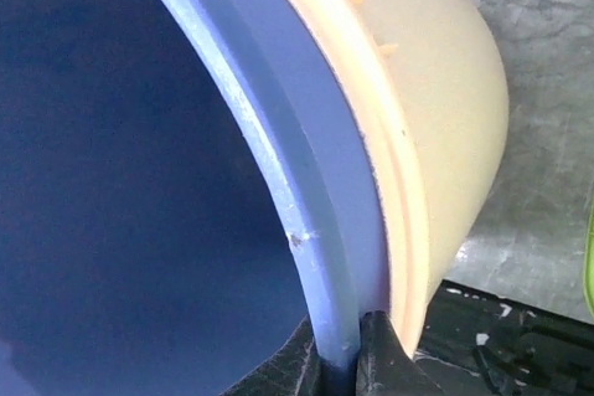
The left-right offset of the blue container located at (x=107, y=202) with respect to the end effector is 11.8 centimeters to the left.
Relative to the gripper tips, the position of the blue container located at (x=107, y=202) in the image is higher.
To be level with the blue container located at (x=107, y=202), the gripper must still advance 9.6 centimeters.
